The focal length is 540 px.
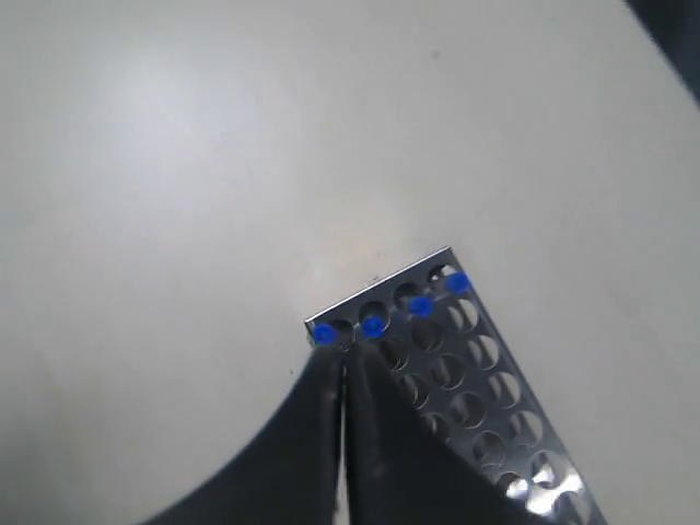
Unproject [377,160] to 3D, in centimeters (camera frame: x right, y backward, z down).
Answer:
(2.6, -47.6, -7.0)

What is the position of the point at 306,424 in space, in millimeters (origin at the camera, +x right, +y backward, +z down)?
(-6, -83, 28)

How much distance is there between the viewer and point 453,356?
1.159ft

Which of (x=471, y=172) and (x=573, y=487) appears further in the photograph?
(x=471, y=172)

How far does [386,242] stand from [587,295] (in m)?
0.175

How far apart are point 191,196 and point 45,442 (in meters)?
0.215

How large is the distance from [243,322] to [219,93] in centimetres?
20.6

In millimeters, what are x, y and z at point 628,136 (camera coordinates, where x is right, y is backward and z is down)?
(255, -496, -94)

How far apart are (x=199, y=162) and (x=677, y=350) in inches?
16.93

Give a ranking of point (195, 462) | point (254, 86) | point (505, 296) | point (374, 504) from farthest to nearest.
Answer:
point (254, 86) → point (505, 296) → point (195, 462) → point (374, 504)

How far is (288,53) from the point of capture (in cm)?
50.0

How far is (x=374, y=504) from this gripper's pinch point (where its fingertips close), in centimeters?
5.6

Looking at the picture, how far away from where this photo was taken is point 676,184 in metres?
0.486

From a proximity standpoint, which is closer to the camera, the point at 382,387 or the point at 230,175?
the point at 382,387

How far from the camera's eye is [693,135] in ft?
1.641

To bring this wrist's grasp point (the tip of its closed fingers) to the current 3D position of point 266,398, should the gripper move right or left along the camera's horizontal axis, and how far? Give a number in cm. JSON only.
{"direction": "left", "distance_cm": 6.3}

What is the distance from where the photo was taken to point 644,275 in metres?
0.463

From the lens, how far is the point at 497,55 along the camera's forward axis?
51.1 centimetres

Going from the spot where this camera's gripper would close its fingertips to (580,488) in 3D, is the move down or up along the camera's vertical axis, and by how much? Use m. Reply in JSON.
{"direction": "down", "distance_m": 0.121}

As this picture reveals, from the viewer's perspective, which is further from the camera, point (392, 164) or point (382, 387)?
point (392, 164)

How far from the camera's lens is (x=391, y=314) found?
35.5cm

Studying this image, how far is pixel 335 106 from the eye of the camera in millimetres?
487

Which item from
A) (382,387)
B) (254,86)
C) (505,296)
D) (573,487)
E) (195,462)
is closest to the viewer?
(382,387)

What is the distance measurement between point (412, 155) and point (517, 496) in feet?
0.910

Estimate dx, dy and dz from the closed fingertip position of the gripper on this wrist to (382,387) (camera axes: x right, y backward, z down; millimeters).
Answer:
(7, 25, -6)

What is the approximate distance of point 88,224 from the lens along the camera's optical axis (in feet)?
1.469
